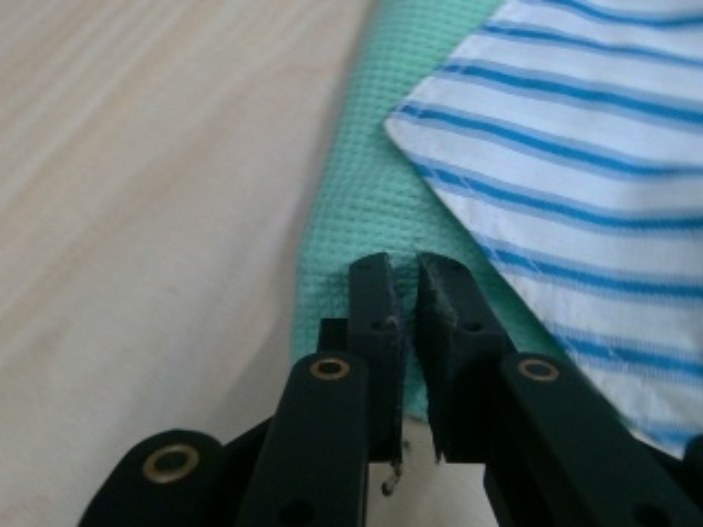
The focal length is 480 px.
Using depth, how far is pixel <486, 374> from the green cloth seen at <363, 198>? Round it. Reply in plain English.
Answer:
roughly 5 cm
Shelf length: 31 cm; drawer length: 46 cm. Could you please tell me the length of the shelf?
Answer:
31 cm
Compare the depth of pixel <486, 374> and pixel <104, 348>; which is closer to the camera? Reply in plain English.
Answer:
That's pixel <486, 374>.
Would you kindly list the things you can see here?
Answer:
Green textured cloth, blue-and-white striped cloth, black gripper, pale wood-look surface
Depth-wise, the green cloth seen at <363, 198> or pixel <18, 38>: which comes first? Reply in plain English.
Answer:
It's the green cloth seen at <363, 198>.
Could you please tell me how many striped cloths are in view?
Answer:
One
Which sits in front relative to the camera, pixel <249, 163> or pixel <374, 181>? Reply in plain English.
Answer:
Pixel <374, 181> is closer to the camera.
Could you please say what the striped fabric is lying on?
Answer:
The green textured cloth
